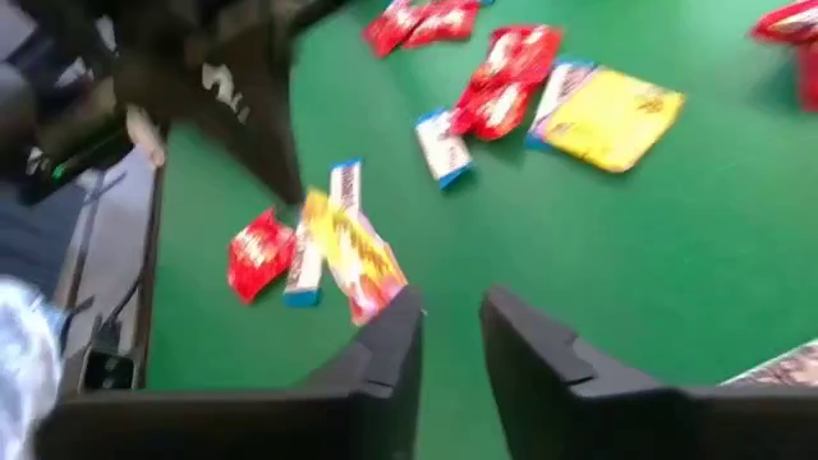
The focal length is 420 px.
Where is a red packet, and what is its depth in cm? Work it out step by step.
Position in the image: (262, 244)
Opposite edges: (227, 282), (288, 227)
Apparent span = sqrt((288 - 227)^2 + (282 - 227)^2) = 82 px
Physical span: about 7.4 cm
Distance from the camera = focal length * physical span / apparent span = 420 * 7.4 / 82 = 37.9 cm
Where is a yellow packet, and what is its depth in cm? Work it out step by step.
Position in the image: (606, 113)
Opposite edges: (542, 98), (658, 137)
Apparent span = sqrt((658 - 542)^2 + (137 - 98)^2) = 122 px
Physical span: about 9.4 cm
Distance from the camera = focal length * physical span / apparent span = 420 * 9.4 / 122 = 32.4 cm
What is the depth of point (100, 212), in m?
2.306
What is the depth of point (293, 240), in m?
0.376
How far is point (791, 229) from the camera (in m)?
0.233
